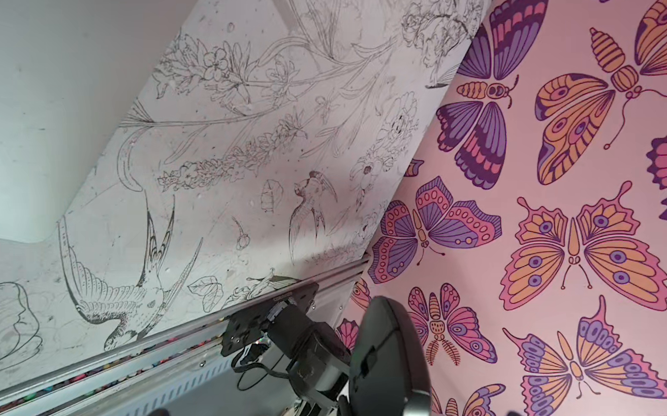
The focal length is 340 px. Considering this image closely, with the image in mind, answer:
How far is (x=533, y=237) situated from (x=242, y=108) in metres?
0.552

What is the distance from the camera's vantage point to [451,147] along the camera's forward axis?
0.689 metres

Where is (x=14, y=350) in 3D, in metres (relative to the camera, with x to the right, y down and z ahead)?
(-0.235, 0.100, 0.248)

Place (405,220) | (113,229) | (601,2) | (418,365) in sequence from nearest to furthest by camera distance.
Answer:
(418,365)
(113,229)
(601,2)
(405,220)

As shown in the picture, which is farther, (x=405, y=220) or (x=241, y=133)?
(x=405, y=220)

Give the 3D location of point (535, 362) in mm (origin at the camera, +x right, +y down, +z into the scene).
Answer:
(375, 272, 609)

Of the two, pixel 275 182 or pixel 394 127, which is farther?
pixel 394 127

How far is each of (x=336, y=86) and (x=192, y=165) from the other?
0.598ft

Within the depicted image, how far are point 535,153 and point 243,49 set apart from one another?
1.773ft

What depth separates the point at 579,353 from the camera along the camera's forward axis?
1.875 feet

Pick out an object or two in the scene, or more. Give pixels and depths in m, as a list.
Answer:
- black mouse [386,386]: 0.147 m

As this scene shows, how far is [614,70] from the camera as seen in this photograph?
548mm

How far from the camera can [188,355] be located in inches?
16.44

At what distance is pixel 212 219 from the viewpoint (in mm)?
341

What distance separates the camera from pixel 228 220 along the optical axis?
0.360 metres

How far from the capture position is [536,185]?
1.993 ft

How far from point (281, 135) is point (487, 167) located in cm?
45.4

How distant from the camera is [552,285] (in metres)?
0.594
